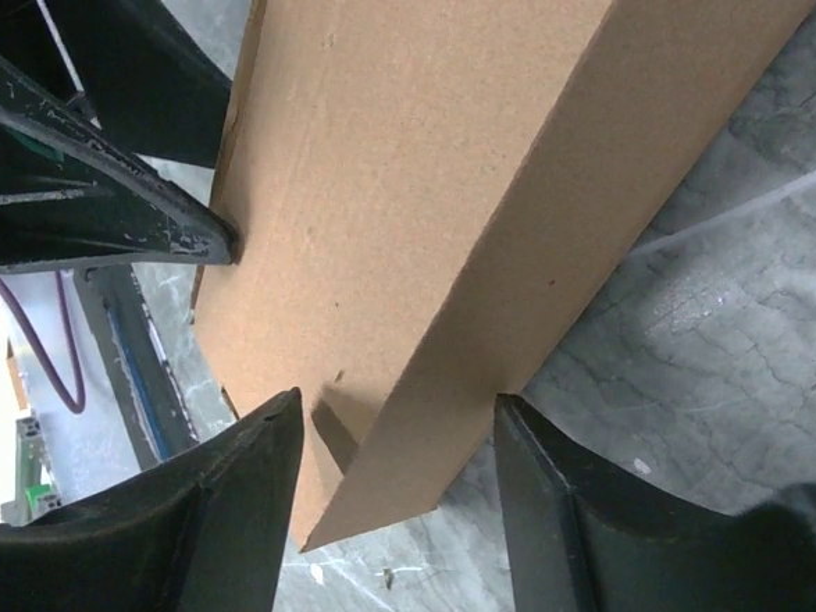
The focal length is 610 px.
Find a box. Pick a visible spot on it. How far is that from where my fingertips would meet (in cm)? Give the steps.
Where the fingertips would meet: at (399, 407), depth ~ 14.9 cm
Box: at (466, 138), depth ~ 10.3 cm
Ahead = object depth - fingertip depth = 10.3 - 14.9 = -4.6 cm
Right of the fingertips ~ 1.3 cm
Down from the fingertips ~ -5.1 cm
Total distance = sqrt(ahead**2 + right**2 + down**2) = sqrt((-4.6)**2 + 1.3**2 + (-5.1)**2) = 7.0 cm
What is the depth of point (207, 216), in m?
0.165
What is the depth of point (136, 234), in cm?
17.0
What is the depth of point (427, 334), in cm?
11.8
